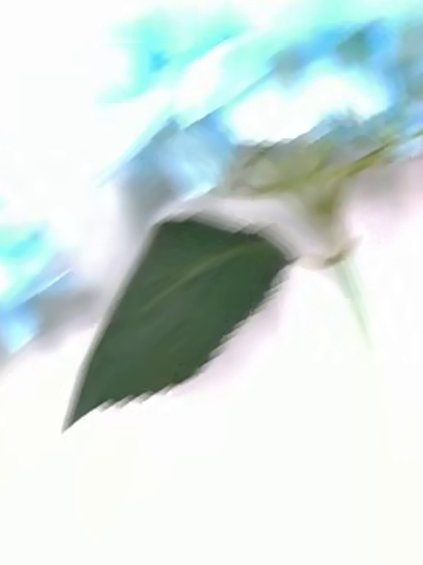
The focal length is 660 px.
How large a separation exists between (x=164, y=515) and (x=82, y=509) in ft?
0.119

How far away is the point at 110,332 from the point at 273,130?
0.089 m

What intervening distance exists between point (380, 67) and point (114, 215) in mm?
113

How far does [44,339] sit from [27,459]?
2.13 inches

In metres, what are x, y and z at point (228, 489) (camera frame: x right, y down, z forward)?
(0.008, 0.095, 0.293)

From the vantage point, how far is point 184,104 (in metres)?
0.185

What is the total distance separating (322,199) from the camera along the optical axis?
0.784ft

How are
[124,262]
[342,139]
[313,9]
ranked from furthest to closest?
[124,262] > [342,139] > [313,9]

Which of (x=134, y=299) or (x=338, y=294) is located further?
(x=338, y=294)

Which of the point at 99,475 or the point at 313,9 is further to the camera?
the point at 99,475

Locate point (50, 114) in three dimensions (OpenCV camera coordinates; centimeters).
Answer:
(-5.6, -5.9, 24.7)

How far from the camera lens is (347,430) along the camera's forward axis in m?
0.295

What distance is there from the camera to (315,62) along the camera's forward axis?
0.189 meters

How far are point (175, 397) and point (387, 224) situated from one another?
0.116 meters

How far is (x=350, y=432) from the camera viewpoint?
0.970 ft

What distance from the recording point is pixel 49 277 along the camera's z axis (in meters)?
0.258

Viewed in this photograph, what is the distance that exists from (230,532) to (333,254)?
0.457 ft

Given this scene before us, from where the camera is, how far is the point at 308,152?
21.4cm

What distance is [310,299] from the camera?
277 mm

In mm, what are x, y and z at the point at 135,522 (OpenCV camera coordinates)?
(-35, 109, 291)

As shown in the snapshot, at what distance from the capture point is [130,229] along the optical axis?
0.854ft

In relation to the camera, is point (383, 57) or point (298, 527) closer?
point (383, 57)

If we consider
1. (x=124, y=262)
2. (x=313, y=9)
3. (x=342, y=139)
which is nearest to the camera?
(x=313, y=9)
